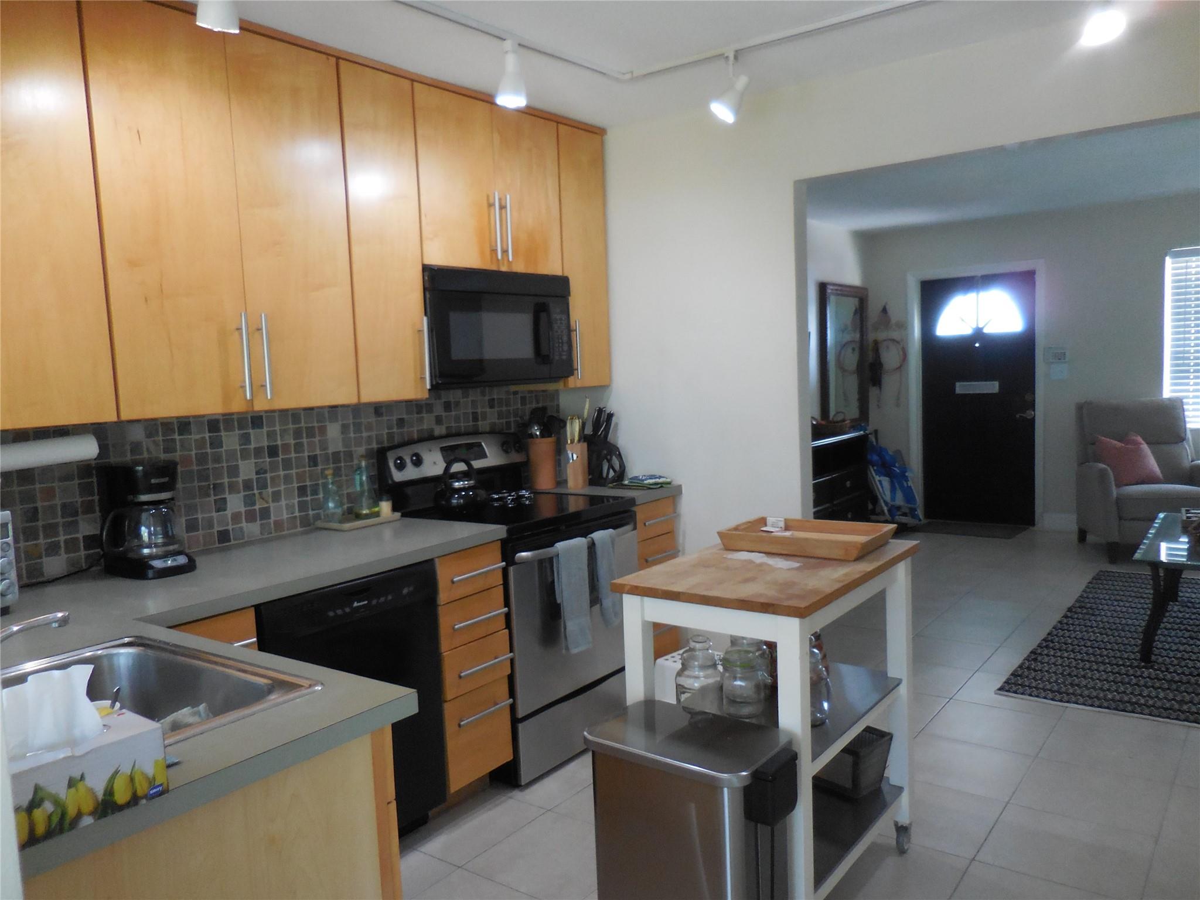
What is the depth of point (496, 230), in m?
3.264
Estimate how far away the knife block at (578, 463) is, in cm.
372.9
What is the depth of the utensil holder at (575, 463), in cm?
372.9
